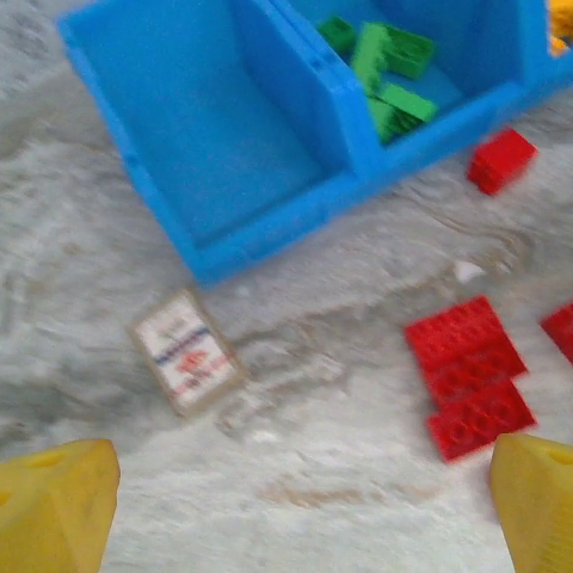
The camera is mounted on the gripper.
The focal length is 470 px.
In the wrist camera, up or down from the end effector centerline, how far is the bright blue rectangular plastic tray seen at column 239, row 122? Tell me briefly.

Target offset 21 millimeters up.

Do I correct left or right to get aligned with the bright blue rectangular plastic tray seen at column 239, row 122? Tell me briefly.

Left!

Estimate the sideways and vertical offset of the smaller green brick seen at column 410, row 53 from the gripper's line of sight. Tell me briefly.

Adjust 102 millimeters right and 82 millimeters up.

